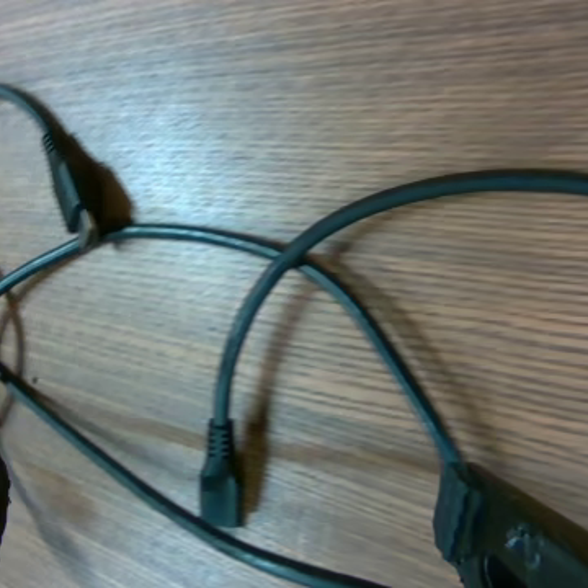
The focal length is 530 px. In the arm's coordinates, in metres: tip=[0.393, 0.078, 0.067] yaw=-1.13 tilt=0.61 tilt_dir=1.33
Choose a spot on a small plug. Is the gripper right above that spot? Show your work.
Small plug: pixel (219, 476)
Spot straight below the gripper: (353, 390)
Gap right in the picture: about -0.044 m
Gap up in the picture: about -0.034 m
Picture right, in the arm's axes = (cos(yaw), sin(yaw)) = (cos(-1.13), sin(-1.13)) = (0.427, -0.904)
Picture up, in the arm's axes = (-sin(yaw), cos(yaw)) = (0.904, 0.427)
Move = gap right * picture right + gap up * picture up = -0.044 * (0.427, -0.904) + (-0.034) * (0.904, 0.427) = (-0.050, 0.025) m
Goal = tip + move = (0.393, 0.078) + (-0.050, 0.025) = (0.343, 0.103) m
Length of the move = sqrt((-0.050)^2 + 0.025^2) = 0.056 m
Lined up (within 0.02 m)? 0.056 >= 0.02, so no
